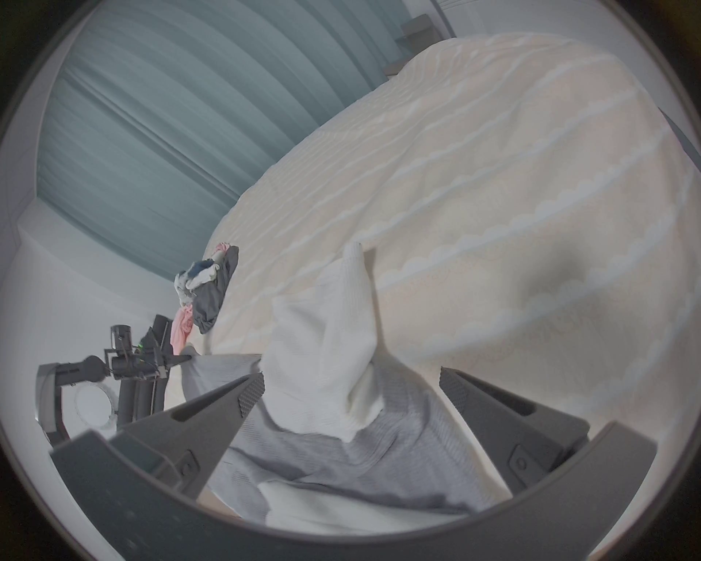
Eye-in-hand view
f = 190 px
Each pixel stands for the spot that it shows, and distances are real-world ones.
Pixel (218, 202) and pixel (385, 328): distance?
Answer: approximately 175cm
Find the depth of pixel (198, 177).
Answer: approximately 109cm
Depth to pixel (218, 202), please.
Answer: approximately 131cm
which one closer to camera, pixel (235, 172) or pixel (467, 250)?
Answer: pixel (467, 250)
